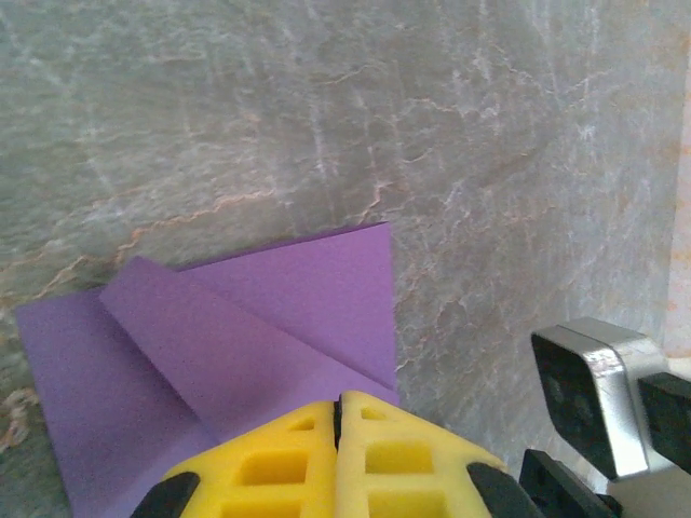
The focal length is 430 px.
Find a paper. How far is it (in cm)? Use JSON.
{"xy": [121, 421], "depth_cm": 8.8}
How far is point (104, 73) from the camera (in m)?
0.081
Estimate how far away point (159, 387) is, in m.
0.093
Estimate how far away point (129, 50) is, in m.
0.084
